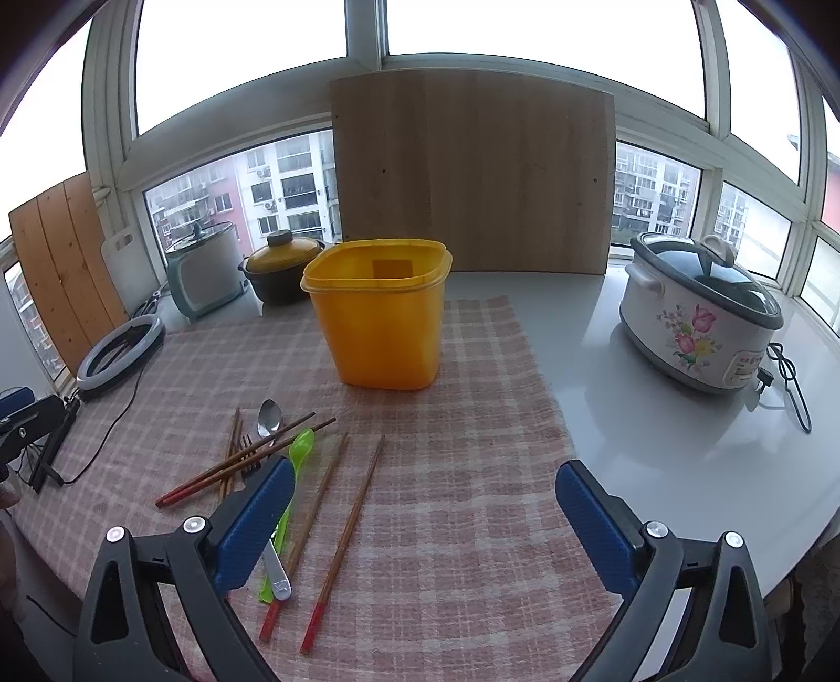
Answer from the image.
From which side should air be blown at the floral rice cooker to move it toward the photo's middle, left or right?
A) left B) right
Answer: B) right
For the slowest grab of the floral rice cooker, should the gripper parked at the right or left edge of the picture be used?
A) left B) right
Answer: A) left
